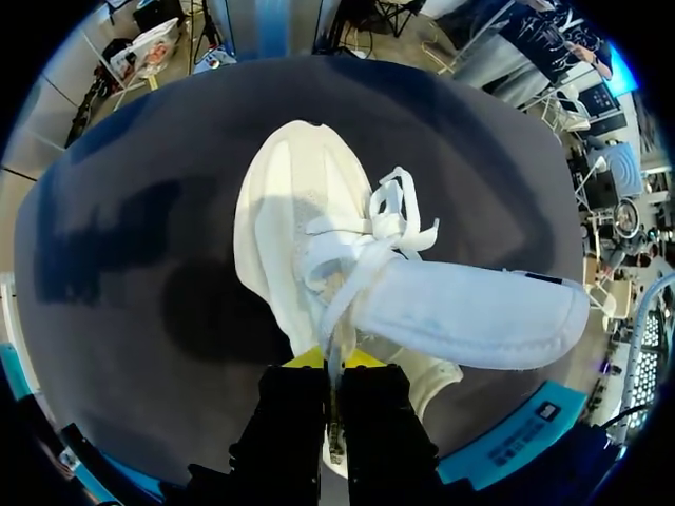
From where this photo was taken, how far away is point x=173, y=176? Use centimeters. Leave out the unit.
17.8
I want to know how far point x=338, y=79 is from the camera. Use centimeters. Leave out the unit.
21.1
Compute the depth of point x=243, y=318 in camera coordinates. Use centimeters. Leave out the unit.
19.0
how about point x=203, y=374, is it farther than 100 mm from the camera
Yes.
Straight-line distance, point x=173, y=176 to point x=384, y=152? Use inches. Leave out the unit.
9.0
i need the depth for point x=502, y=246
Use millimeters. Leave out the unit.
250
